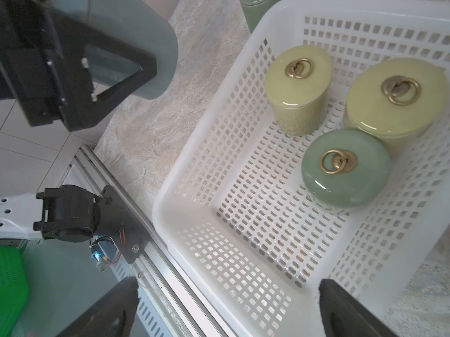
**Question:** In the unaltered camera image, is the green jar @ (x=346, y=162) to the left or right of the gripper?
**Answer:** right

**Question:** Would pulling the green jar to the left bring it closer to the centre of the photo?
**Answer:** yes

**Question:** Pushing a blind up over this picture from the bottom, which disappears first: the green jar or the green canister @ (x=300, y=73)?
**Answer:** the green jar

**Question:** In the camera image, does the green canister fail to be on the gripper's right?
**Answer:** no

